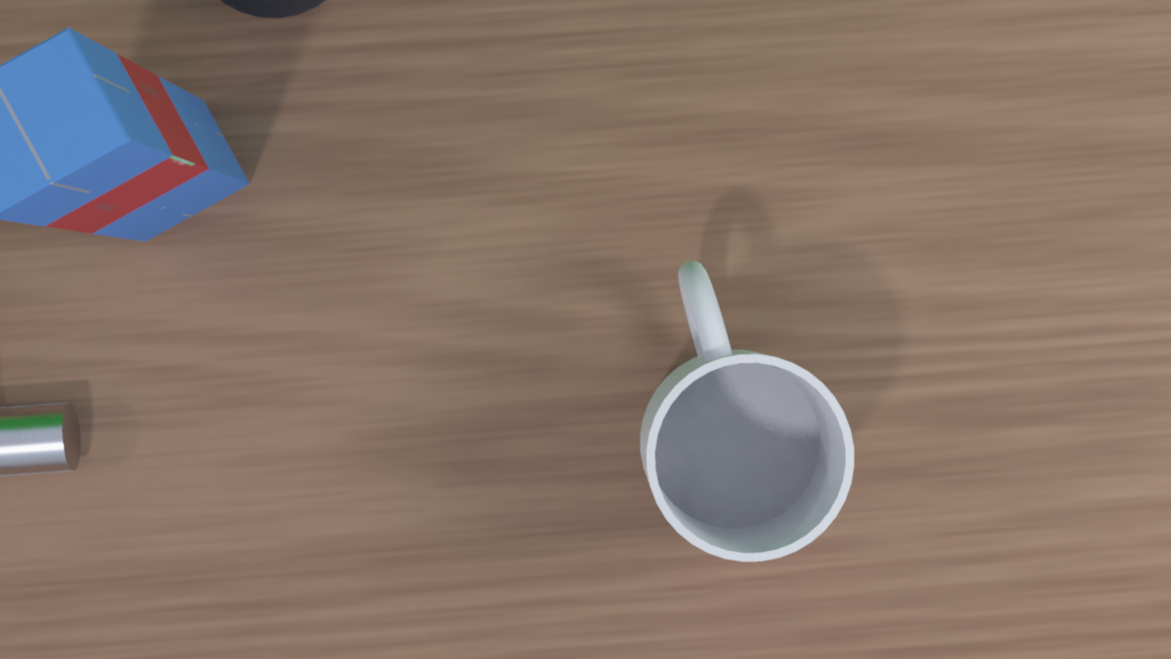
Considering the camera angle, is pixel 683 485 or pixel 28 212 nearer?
pixel 28 212

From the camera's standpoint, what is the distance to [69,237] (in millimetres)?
767

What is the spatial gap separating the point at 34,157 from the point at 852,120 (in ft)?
1.102

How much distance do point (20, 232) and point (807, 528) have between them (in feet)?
1.087

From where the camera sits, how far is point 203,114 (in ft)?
2.437

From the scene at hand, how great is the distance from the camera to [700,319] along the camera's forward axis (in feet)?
2.284

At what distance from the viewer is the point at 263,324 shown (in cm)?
76.7

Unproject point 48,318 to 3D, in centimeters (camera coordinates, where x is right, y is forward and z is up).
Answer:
(-21.3, 76.7, 0.4)

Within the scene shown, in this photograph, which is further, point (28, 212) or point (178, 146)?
point (178, 146)

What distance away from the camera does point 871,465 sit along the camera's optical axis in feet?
2.519

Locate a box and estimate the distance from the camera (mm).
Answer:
[104, 144], 565 mm

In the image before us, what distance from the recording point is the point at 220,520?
2.520ft

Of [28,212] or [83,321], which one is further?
[83,321]

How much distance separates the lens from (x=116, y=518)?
76.8cm

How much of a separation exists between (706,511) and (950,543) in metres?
0.098

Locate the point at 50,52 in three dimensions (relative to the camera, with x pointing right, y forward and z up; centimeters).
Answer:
(-15.6, 56.4, 8.1)

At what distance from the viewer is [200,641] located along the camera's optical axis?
0.769m

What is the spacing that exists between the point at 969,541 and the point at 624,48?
23.9 cm
